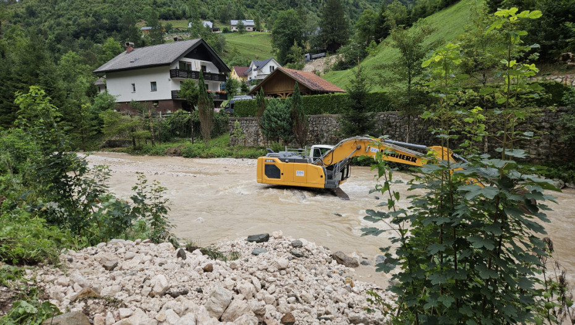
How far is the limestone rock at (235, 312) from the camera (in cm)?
324.0
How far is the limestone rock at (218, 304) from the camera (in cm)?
328.1
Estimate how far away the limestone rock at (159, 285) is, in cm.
348.6
